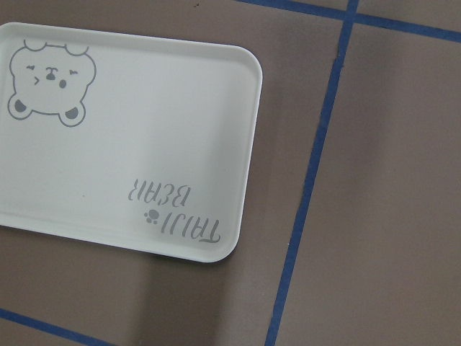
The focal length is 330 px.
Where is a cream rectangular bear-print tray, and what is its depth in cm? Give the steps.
Location: (127, 130)
Endpoints: (110, 245), (132, 35)
Span in the image = √((132 − 110)² + (245 − 35)²) = 211 px
Physical span ≈ 22.6 cm
Distance = focal length × physical span / span in the image = 330 × 22.6 / 211 = 35.3 cm
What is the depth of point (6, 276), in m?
0.372
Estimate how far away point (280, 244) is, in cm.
34.2
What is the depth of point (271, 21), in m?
0.348
